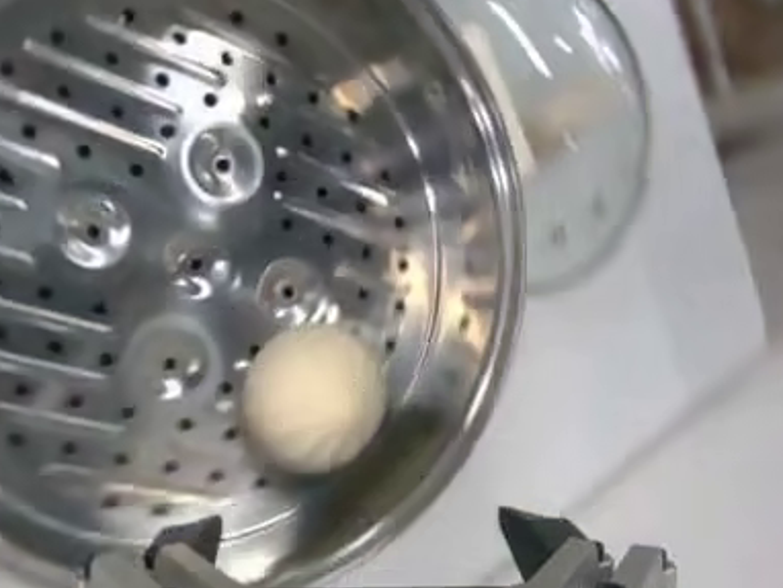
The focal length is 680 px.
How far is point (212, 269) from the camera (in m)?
0.34
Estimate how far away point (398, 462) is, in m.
0.34
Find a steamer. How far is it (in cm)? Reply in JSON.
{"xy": [167, 289], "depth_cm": 33.2}
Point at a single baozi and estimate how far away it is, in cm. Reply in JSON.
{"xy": [314, 396], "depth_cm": 32.8}
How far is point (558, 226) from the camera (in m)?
0.61
